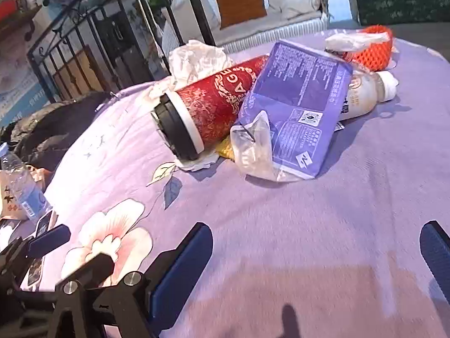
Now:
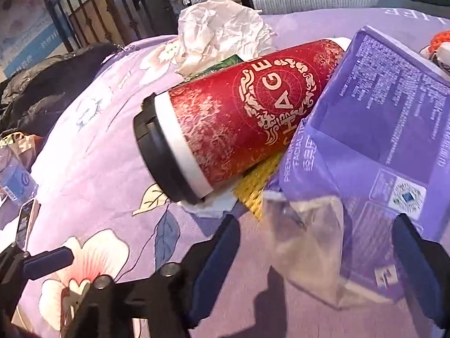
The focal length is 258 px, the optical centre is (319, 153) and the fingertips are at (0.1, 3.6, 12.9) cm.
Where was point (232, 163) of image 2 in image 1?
[214, 125]
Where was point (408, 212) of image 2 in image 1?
[310, 123]
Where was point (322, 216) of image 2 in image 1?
[260, 126]
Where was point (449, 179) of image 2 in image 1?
[337, 107]
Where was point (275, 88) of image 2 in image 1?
[234, 81]
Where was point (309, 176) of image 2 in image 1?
[252, 110]
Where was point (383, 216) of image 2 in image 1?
[295, 126]
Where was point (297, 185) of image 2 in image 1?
[247, 117]
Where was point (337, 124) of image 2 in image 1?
[267, 90]
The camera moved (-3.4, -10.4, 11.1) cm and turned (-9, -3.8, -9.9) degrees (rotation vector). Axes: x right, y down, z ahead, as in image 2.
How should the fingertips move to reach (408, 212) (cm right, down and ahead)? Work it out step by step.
Match in image 1: (310, 123)
Lens distortion: small
Without the rotation = (310, 123) rotated by (9, 3.8, 9.9) degrees = (336, 81)
Parallax in y = 81 - 212 = -131 px
Pixels from centre = 81 - 153 = -72 px
Depth = (focal length * move down - pixels from centre * move ahead) / parallax = (258 * (-10.4) - (-72) * 11.1) / (-131) = (-2683.2 - (-799.2)) / (-131) = -1884 / (-131) = 14.4 cm
Right of the camera ≈ 5.3 cm
Down from the camera ≈ 3.5 cm
From the fingertips = (right, down, depth) - fingertips = (5.3, 3.5, 14.4) - (0.1, 3.6, 12.9) = (5.2, -0.1, 1.5) cm
Between the fingers? no
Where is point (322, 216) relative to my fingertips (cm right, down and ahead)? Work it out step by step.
Match in image 1: (260, 126)
Lens distortion: small
Without the rotation = (260, 126) rotated by (9, 3.8, 9.9) degrees = (285, 76)
Parallax in y = 76 - 216 = -140 px
Pixels from centre = 76 - 153 = -77 px
Depth = (focal length * move down - pixels from centre * move ahead) / parallax = (258 * (-10.4) - (-77) * 11.1) / (-140) = (-2683.2 - (-854.7)) / (-140) = -1828.5 / (-140) = 13.1 cm
Right of the camera = (x - centre x) * depth / focal length = (322 - 319) * 13.1 / 258 = 0.2 cm
Down from the camera = (y - centre y) * depth / focal length = (216 - 153) * 13.1 / 258 = 3.2 cm
From the fingertips = (right, down, depth) - fingertips = (0.2, 3.2, 13.1) - (0.1, 3.6, 12.9) = (0.1, -0.4, 0.2) cm
Between the fingers? yes
